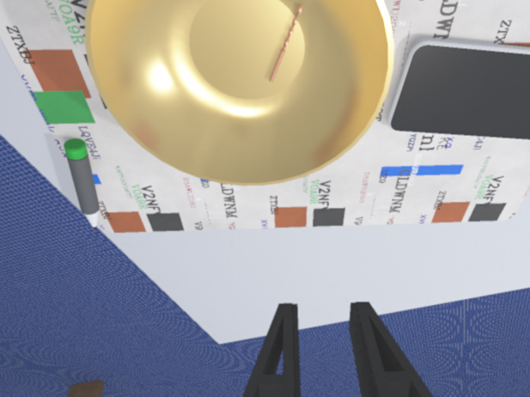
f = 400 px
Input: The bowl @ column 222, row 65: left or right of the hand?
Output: Easy: left.
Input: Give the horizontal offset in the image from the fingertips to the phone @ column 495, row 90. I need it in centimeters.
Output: Approximately 14 centimeters to the right.
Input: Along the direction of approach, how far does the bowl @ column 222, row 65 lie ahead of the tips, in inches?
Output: 7 inches more.
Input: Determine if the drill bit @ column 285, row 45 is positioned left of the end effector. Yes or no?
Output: yes
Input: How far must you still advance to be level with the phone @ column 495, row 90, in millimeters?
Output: I'd say 197 millimeters.
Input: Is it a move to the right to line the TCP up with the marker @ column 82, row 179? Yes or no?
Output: no
